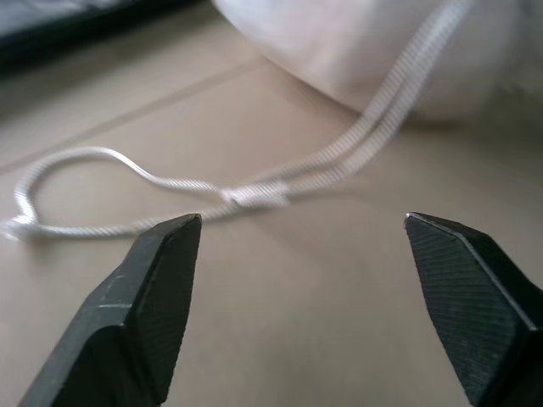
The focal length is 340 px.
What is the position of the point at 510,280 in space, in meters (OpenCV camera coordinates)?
(0.046, 0.015, 0.064)

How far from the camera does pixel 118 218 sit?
15.6 centimetres

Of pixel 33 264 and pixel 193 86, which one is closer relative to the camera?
pixel 33 264

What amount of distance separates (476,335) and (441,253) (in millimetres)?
21

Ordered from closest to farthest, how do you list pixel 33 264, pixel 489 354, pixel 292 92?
1. pixel 489 354
2. pixel 33 264
3. pixel 292 92

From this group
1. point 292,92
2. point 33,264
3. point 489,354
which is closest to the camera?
point 489,354

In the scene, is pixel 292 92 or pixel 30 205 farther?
pixel 292 92

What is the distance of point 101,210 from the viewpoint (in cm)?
15.8

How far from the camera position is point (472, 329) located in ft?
0.225

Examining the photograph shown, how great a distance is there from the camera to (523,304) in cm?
5.9

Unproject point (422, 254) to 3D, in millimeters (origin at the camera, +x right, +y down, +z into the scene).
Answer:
(42, 14, 93)

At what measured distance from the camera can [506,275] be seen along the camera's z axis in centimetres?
6.5

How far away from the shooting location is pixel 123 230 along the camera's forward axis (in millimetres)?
148

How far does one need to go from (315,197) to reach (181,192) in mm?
66

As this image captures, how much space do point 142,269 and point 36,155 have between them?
15.4 centimetres

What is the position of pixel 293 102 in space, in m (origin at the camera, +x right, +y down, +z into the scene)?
(0.014, -0.067, 0.218)

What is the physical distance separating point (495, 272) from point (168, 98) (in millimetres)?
209

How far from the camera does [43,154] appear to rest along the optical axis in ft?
0.578

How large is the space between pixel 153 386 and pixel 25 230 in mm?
119

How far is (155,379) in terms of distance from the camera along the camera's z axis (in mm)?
65

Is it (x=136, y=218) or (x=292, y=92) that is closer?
(x=136, y=218)

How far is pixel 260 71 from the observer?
250 mm

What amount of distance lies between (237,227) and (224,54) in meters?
0.175
